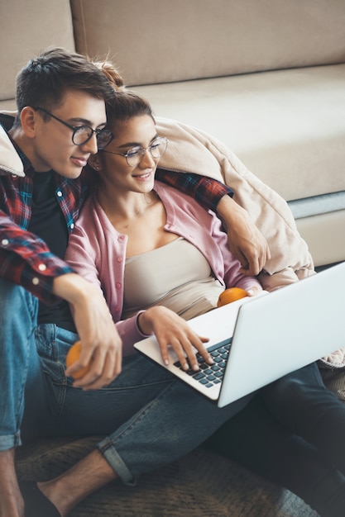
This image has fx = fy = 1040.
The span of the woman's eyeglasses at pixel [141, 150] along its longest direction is 0.15 metres.
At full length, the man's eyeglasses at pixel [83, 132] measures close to 0.19 metres.
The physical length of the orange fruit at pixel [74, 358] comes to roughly 0.07 metres.
